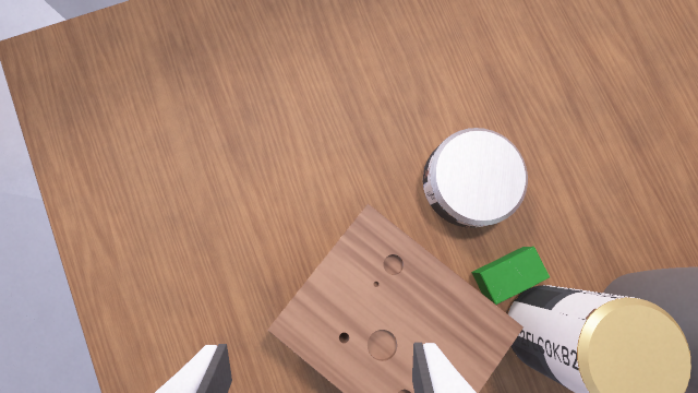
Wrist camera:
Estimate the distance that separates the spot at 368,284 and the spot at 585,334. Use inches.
5.6
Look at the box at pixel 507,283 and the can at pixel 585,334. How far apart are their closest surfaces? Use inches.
0.2
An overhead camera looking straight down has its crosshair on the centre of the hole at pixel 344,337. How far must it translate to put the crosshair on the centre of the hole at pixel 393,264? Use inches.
2.5
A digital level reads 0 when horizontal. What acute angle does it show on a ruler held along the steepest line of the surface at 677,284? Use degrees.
88
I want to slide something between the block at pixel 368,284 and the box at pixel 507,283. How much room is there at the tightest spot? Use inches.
0.3
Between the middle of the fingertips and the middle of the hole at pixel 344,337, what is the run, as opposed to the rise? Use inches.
1.3
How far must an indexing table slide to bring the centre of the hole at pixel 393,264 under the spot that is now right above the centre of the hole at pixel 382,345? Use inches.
2.2
